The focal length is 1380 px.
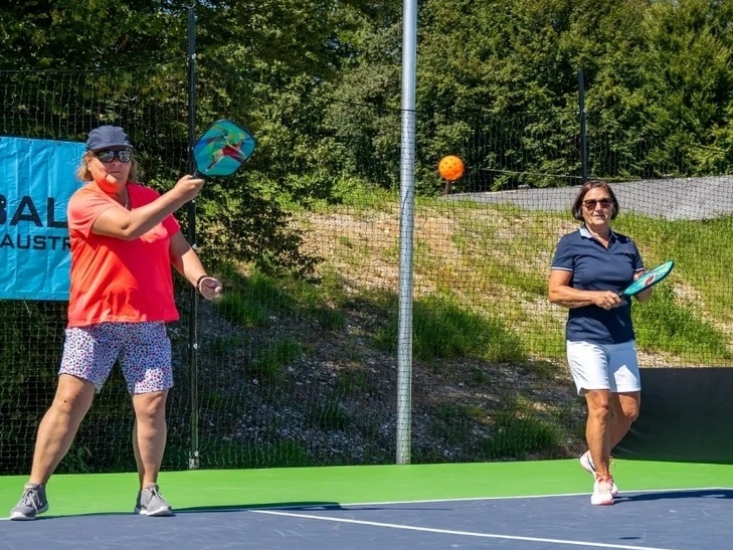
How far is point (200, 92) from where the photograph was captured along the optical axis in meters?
12.1

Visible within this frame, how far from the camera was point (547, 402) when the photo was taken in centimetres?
1855

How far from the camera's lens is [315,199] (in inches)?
584

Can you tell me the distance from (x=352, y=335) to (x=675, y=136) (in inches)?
1212

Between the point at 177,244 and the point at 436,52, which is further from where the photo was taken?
the point at 436,52

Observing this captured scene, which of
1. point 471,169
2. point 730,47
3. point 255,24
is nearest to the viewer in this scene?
point 255,24

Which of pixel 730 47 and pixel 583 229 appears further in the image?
pixel 730 47

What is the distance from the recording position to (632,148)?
32386mm

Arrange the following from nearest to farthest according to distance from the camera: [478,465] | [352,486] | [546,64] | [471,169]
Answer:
[352,486] → [478,465] → [471,169] → [546,64]

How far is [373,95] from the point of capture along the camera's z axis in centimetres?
4839

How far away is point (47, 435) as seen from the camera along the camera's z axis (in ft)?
20.4

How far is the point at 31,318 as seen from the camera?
36.9 feet

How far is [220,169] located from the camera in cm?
661

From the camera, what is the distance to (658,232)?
23124 millimetres

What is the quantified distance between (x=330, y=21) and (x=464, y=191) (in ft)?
18.6

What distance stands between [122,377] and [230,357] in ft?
15.4

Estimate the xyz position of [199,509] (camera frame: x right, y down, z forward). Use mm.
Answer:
(-852, 1199, 7106)

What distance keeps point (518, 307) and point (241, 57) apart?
301 inches

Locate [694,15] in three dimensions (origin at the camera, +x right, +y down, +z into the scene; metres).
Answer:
(13.02, -10.32, 54.13)

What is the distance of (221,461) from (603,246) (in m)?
6.05

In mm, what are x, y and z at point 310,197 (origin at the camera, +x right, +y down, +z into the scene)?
(-596, -823, 14693)

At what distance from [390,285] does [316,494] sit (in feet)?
38.1

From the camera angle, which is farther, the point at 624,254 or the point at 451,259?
the point at 451,259
